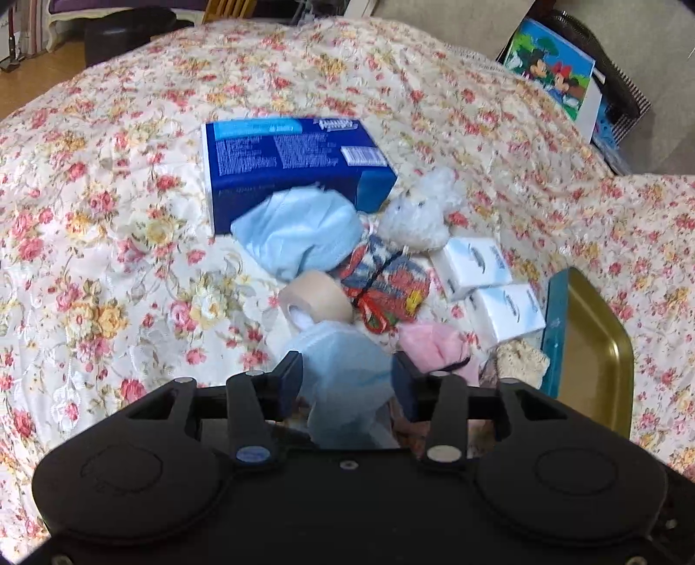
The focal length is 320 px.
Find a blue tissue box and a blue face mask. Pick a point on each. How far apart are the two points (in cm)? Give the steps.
Blue tissue box: at (256, 157), depth ≈ 22.5 cm
Blue face mask: at (305, 228), depth ≈ 21.9 cm
Difference in the image plane ≈ 6.9 cm
Depth difference = 22.5 - 21.9 = 0.6 cm
Total distance = sqrt(difference in the image plane^2 + depth difference^2) = sqrt(6.9^2 + 0.6^2) = 6.9 cm
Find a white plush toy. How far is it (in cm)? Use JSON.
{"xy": [411, 220], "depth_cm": 26.2}
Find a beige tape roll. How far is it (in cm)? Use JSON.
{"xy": [312, 299], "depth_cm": 19.6}
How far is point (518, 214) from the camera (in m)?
0.421
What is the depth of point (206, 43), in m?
0.409
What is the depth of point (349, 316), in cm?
20.7
